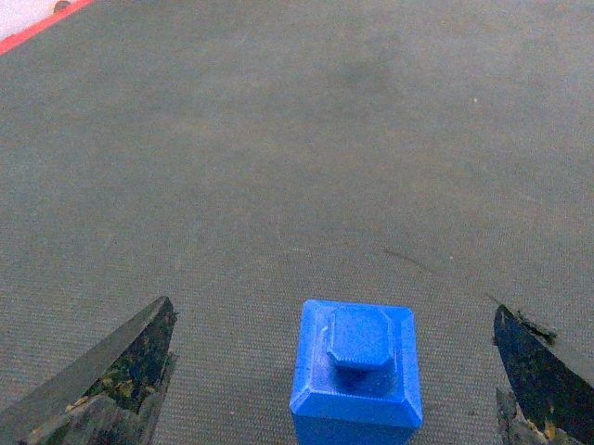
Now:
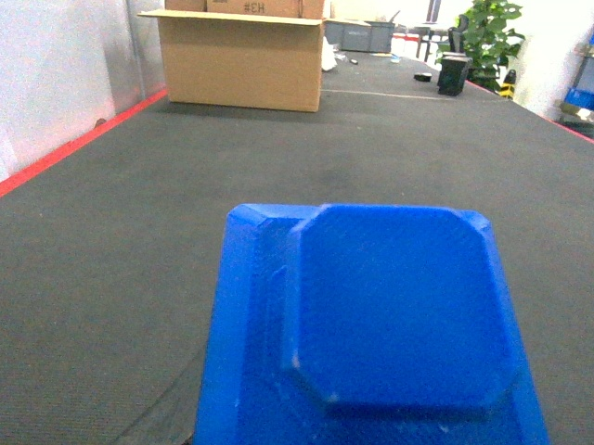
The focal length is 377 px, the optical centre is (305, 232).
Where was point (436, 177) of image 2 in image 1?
[533, 68]
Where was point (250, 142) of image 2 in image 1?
[251, 23]
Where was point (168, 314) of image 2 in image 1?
[29, 347]
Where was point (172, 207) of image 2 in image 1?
[108, 132]
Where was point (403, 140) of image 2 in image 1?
[481, 9]
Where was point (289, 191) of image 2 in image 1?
[290, 100]
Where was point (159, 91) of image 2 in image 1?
out of view
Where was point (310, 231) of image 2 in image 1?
moved
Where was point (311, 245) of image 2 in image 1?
moved
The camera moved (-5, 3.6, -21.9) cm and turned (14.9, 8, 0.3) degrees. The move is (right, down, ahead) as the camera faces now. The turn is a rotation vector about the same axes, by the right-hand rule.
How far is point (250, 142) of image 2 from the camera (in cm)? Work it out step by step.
Match in image 1: (251, 23)
Lens distortion: small
With the camera's turn undone = (251, 23) rotated by (-14.9, -8, -0.3) degrees = (203, 134)
Parallax in x = 203 - 250 = -47 px
Pixels from centre = 203 - 305 = -102 px
Depth = (focal length * move right - pixels from centre * move ahead) / parallax = (377 * (-5) - (-102) * (-21.9)) / (-47) = (-1885 - 2233.8) / (-47) = -4118.8 / (-47) = 87.6 cm
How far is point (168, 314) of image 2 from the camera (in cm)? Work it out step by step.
Match in image 1: (29, 347)
Lens distortion: small
With the camera's turn undone = (29, 347) rotated by (-14.9, -8, -0.3) degrees = (-110, 495)
Parallax in x = -110 - 168 = -278 px
Pixels from centre = -110 - 305 = -415 px
Depth = (focal length * move right - pixels from centre * move ahead) / parallax = (377 * (-5) - (-415) * (-21.9)) / (-278) = (-1885 - 9088.5) / (-278) = -10973.5 / (-278) = 39.5 cm
